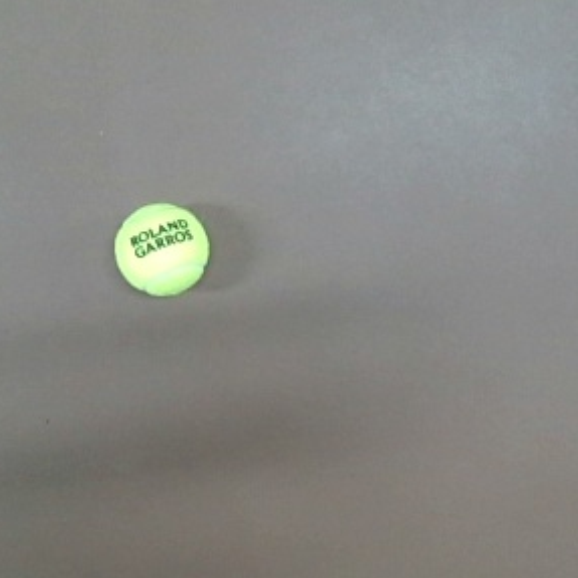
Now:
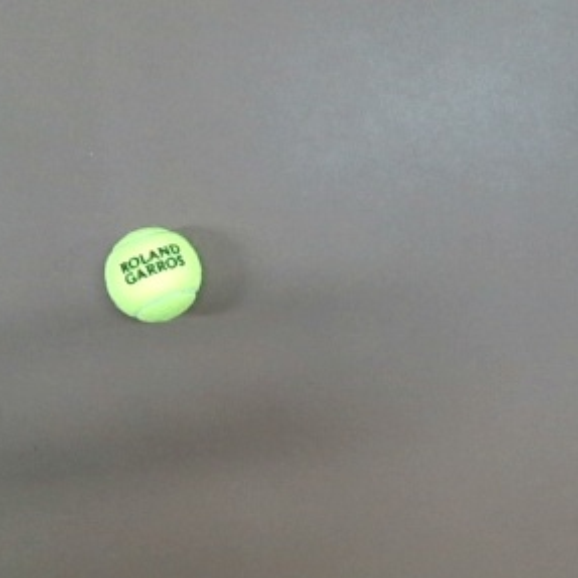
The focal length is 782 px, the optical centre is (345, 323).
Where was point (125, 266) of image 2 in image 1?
[135, 240]
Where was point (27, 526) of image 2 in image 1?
[38, 498]
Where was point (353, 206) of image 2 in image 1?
[356, 183]
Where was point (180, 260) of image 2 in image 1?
[188, 235]
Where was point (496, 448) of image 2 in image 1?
[497, 420]
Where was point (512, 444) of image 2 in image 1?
[512, 416]
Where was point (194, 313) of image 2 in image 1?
[201, 287]
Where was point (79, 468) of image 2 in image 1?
[89, 440]
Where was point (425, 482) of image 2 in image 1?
[428, 454]
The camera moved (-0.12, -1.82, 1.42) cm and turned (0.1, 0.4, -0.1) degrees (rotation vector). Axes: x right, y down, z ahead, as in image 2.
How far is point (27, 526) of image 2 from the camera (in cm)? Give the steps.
Match in image 1: (38, 498)
Lens distortion: small
Without the rotation = (38, 498) rotated by (-0.1, -0.4, 0.1) degrees = (31, 499)
Shift in y = 499 - 526 = -27 px
Pixels from centre = 499 - 323 = 176 px
Depth = (focal length * move down - pixels from centre * move ahead) / shift = (782 * (-1.82) - 176 * 1.42) / (-27) = (-1423.24 - 249.92) / (-27) = -1673.16 / (-27) = 62.0 cm
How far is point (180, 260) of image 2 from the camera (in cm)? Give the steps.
Match in image 1: (188, 235)
Lens distortion: small
Without the rotation = (188, 235) rotated by (-0.1, -0.4, 0.1) degrees = (182, 236)
Shift in y = 236 - 260 = -24 px
Pixels from centre = 236 - 323 = -87 px
Depth = (focal length * move down - pixels from centre * move ahead) / shift = (782 * (-1.82) - (-87) * 1.42) / (-24) = (-1423.24 - (-123.54)) / (-24) = -1299.7 / (-24) = 54.2 cm
